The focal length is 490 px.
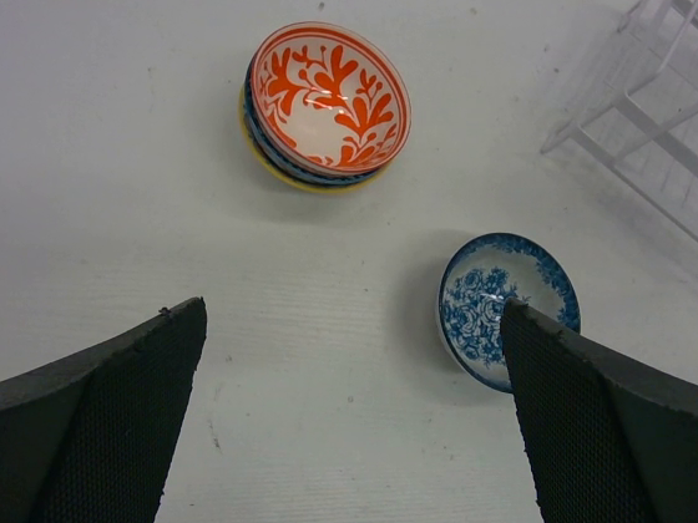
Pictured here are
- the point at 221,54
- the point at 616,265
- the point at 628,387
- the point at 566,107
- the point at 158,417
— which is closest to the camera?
the point at 628,387

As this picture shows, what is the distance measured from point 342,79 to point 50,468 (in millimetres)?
340

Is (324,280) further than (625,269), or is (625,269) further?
(625,269)

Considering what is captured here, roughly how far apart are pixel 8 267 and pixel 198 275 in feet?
0.389

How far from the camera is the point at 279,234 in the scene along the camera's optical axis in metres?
0.378

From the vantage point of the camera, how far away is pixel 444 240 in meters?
0.414

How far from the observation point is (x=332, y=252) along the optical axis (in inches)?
15.19

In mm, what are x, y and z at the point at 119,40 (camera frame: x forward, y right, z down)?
(384, -180, -174)

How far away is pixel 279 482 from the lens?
336 mm

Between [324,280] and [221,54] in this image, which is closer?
[324,280]

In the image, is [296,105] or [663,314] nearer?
[296,105]

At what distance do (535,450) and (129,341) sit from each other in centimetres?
10.0

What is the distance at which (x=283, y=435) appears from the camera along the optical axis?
0.344m

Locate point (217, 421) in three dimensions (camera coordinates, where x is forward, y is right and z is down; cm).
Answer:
(33.5, -8.9, 10.8)

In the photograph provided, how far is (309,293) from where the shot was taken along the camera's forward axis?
0.373 m

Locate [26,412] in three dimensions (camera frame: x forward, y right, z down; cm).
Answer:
(7.8, -5.0, 2.4)

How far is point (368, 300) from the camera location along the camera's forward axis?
0.383 m

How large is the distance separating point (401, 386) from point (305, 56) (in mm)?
258

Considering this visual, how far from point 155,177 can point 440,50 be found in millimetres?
292

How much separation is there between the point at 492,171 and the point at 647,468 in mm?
406

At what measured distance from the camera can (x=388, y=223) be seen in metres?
0.405

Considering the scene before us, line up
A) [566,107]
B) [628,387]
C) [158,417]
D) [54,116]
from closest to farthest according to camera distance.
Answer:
[628,387], [158,417], [54,116], [566,107]

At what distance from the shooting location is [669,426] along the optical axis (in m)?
0.062
